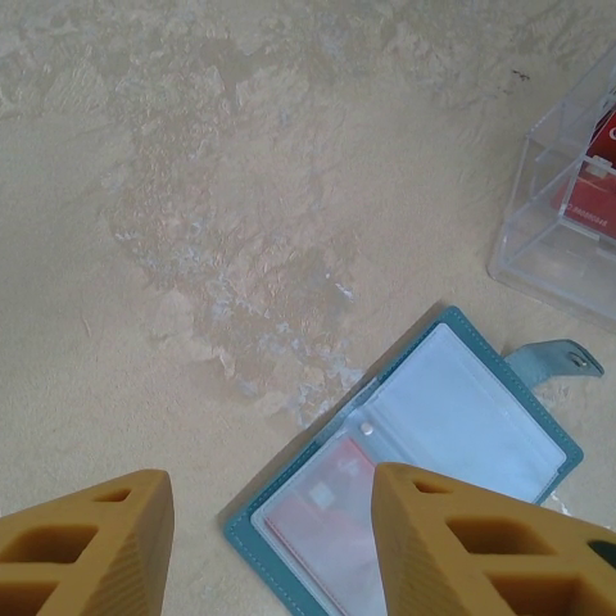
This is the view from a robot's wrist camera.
<question>I want to know the distance between the gripper fingertips and the teal-blue booklet card holder @ column 451, row 411.</question>
<answer>approx 7.1 inches</answer>
<question>How far am I from the red credit card @ column 318, row 519, measured at the fingertips?</question>
<answer>That's about 5.9 inches.</answer>
